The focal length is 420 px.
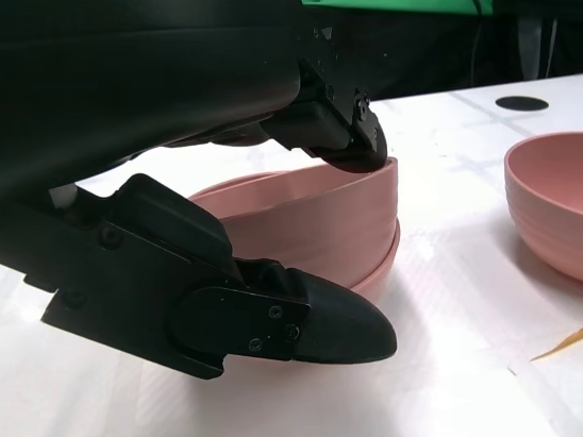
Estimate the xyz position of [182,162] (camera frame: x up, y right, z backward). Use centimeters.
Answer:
(5.7, -11.0, -43.1)

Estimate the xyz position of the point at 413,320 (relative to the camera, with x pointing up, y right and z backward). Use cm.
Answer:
(-5.4, 6.5, -22.2)

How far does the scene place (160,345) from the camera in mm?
92

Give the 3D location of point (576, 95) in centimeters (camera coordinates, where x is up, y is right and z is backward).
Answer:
(15.9, 36.6, -52.1)

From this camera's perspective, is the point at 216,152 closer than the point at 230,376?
No

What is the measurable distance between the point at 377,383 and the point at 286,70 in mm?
156

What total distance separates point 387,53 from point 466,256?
2.260 ft

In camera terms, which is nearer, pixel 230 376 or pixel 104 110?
pixel 104 110

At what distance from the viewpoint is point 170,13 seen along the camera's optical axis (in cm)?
6.7

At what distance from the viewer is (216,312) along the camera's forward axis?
0.305 ft

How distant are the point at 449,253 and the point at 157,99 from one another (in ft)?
0.783

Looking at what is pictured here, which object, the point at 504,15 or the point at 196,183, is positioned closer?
the point at 196,183

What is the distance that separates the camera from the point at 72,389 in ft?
0.670

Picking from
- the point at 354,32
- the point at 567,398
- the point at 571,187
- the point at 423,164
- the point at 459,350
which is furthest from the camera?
the point at 354,32

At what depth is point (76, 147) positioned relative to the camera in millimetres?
63

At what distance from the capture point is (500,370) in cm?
19.0

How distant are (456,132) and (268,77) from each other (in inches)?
16.23

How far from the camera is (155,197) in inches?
3.63

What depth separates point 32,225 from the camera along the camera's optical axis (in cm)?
7.7

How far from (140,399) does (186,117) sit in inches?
6.59

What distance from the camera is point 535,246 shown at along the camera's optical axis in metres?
0.231

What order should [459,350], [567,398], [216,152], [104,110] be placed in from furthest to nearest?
[216,152], [459,350], [567,398], [104,110]

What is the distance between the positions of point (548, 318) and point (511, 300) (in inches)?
0.78
